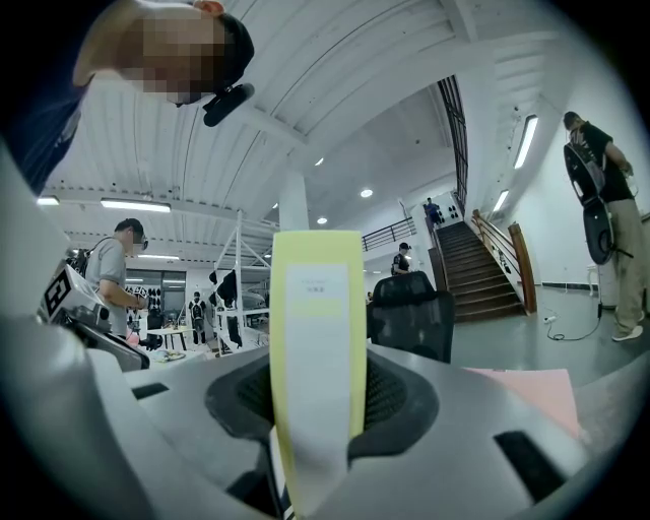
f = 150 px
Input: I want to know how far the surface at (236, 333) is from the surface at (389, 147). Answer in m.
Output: 6.240
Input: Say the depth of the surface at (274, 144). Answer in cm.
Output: 150.3
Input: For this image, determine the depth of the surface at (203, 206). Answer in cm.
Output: 216.7
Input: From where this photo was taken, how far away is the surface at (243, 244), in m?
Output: 1.338
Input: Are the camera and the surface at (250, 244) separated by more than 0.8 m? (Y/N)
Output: Y
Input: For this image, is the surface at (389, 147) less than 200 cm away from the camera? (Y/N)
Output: N
